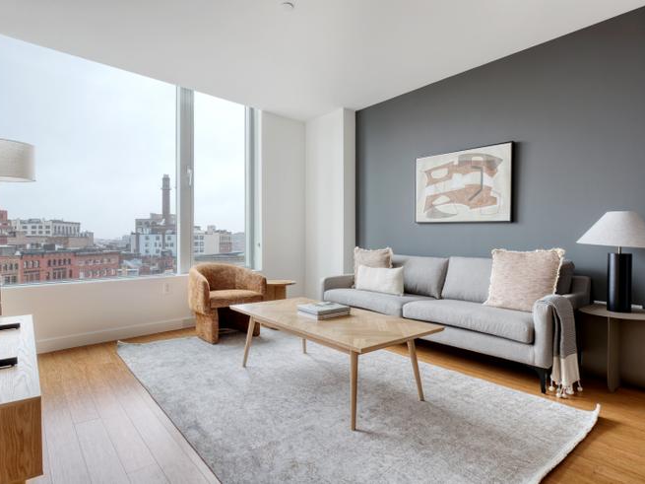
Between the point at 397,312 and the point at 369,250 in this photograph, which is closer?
the point at 397,312

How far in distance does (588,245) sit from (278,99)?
3.45m

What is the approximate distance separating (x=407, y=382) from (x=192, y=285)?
7.27 ft

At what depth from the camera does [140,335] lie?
3.80 m

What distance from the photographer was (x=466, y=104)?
12.6 feet

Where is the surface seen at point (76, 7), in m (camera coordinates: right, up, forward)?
(-1.75, 1.66, 2.58)

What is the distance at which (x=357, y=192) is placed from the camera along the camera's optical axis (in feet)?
16.2

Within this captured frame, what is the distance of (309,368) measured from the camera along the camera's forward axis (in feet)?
9.46

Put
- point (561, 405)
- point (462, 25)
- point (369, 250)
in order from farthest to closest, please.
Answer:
point (369, 250)
point (462, 25)
point (561, 405)

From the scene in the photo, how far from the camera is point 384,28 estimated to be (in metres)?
2.97

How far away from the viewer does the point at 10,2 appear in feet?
8.29

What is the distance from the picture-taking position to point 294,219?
5.24 m

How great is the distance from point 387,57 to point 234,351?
3.00 metres

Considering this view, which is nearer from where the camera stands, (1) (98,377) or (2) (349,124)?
(1) (98,377)

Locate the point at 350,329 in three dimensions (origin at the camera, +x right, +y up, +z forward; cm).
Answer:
(17, -54, 232)

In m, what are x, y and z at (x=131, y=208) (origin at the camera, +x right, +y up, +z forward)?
(-2.02, 0.35, 3.88)

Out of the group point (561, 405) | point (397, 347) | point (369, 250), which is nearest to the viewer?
point (561, 405)

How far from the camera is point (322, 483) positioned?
1.56m

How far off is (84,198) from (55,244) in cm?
51

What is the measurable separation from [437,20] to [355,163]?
87.4 inches

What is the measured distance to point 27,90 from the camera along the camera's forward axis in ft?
10.6

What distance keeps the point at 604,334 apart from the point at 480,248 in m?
1.30

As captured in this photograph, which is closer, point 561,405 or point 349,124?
point 561,405
